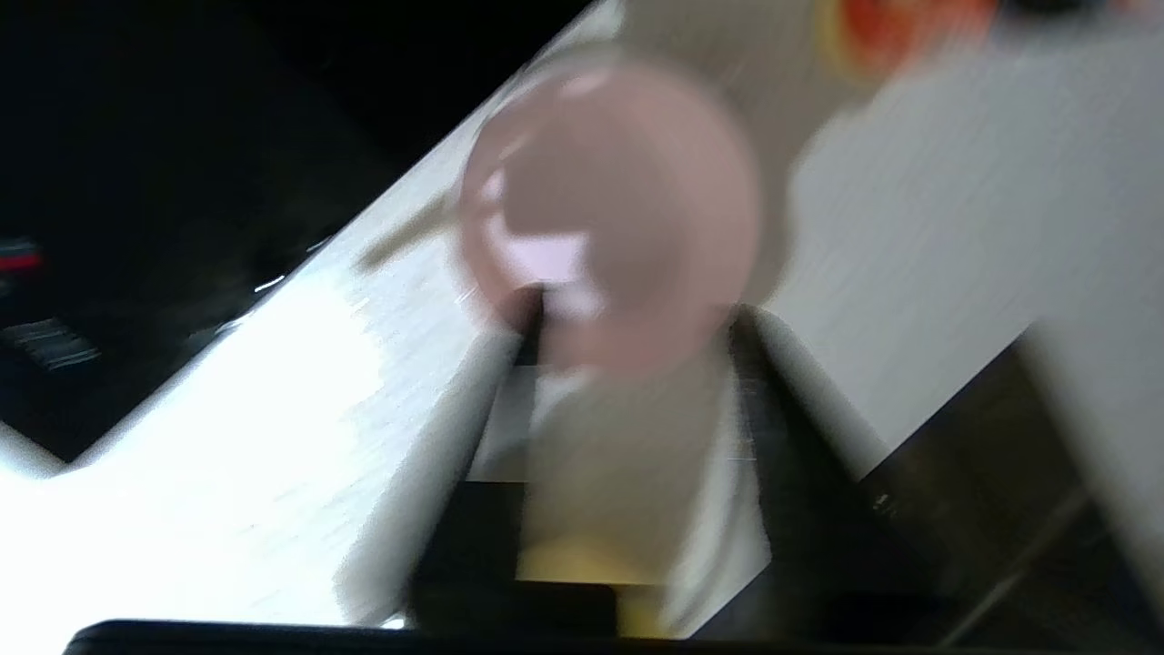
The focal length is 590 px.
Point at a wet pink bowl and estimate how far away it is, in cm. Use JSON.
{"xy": [607, 196], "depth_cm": 27.2}
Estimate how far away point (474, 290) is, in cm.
27.5
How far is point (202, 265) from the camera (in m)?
0.25
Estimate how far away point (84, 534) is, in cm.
26.3
